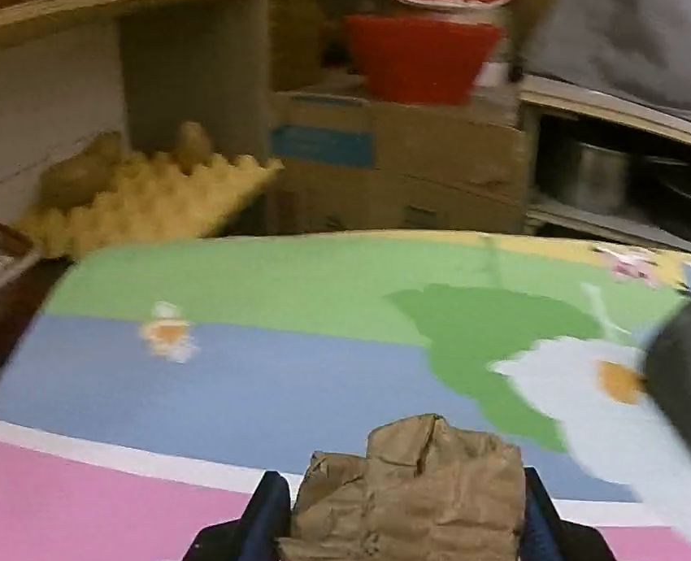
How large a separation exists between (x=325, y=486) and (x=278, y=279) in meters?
0.242

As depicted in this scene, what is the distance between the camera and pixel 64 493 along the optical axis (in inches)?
7.55

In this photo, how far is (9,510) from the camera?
0.181 m

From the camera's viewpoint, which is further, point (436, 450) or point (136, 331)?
point (136, 331)

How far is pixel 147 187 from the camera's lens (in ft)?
2.081

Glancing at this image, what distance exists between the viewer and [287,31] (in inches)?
29.68

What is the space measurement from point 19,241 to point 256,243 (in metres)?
0.250

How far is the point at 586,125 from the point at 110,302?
77.0 centimetres

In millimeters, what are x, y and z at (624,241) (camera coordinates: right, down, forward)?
(456, -78, 739)

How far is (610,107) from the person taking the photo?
2.065 feet

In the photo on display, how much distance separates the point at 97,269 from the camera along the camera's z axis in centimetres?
36.2

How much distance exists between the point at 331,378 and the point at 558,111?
0.589 meters

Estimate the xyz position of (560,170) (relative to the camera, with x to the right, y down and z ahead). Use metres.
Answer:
(0.362, -0.200, 0.797)

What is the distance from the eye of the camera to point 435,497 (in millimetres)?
87

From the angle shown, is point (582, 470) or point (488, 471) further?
point (582, 470)

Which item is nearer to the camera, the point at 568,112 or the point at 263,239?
the point at 263,239

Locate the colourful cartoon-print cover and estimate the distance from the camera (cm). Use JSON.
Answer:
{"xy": [89, 516], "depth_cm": 18.2}

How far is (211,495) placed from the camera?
0.194 metres
